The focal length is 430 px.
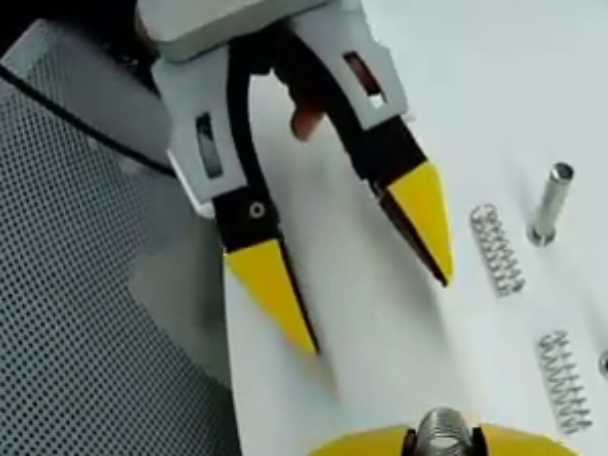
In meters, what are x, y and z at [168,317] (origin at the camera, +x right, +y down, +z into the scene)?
(-0.084, 0.052, 0.251)

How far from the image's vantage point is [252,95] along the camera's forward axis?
14.24 inches

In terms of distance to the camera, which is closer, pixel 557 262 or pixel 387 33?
pixel 557 262

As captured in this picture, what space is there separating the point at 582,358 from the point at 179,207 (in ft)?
0.857

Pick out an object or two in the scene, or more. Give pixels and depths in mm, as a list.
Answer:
- pins (549, 207): 192 mm

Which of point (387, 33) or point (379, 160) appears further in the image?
point (387, 33)

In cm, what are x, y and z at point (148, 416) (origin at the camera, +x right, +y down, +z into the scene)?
(-9.0, 9.7, 21.0)

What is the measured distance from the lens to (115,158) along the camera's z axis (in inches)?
9.97

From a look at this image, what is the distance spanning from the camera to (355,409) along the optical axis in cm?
20.1

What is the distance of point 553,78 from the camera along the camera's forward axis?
28.5 cm

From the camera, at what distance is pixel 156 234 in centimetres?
26.7

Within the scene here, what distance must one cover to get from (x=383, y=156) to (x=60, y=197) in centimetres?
17.4

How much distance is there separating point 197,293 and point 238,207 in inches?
5.17

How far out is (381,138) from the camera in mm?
164

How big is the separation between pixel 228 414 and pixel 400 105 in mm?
205

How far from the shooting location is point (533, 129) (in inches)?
10.31

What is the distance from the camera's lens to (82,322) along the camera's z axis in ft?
0.659

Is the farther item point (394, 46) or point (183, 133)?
point (394, 46)
